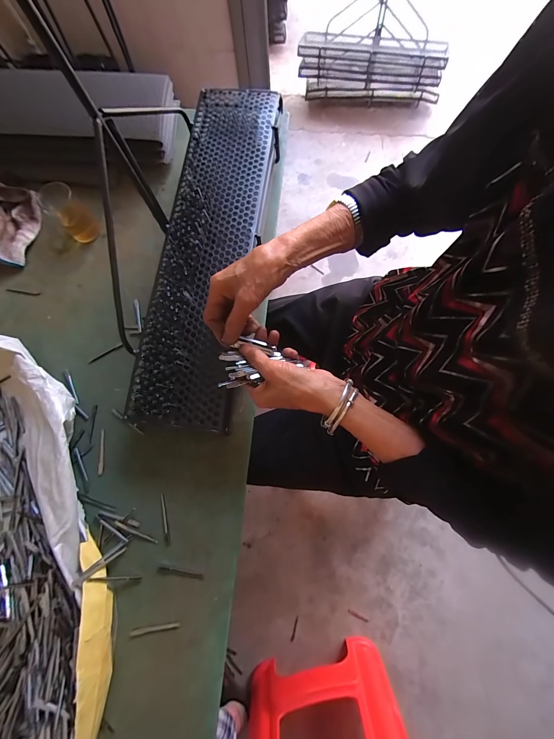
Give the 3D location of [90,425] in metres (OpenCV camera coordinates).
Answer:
(-0.297, 0.090, 0.451)

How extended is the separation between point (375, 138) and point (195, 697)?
1.91 metres

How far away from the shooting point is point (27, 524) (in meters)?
0.41

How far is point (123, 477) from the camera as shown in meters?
0.43

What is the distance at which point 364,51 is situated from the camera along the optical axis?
1.22m

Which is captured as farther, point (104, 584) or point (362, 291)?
point (362, 291)

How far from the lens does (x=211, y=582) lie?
0.40m

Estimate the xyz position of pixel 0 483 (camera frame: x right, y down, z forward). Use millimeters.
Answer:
(-424, 176, 433)

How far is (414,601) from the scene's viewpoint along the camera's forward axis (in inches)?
35.13

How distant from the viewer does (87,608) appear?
36.2 centimetres

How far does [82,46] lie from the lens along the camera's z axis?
1009mm

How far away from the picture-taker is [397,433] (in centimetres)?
30.6

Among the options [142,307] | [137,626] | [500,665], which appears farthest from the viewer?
[500,665]

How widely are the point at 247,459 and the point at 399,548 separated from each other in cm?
79.7

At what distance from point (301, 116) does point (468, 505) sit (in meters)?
1.69

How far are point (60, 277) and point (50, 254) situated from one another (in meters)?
0.06

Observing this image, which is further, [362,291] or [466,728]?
[466,728]

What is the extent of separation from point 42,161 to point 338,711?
1.64m

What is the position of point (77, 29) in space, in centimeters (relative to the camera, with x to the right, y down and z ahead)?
(-64.6, -110.2, 91.6)

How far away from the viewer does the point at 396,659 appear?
33.03 inches

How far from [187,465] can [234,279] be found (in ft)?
0.95

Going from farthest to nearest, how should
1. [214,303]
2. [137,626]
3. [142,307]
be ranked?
[142,307] > [137,626] > [214,303]

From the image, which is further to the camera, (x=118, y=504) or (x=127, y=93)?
(x=127, y=93)
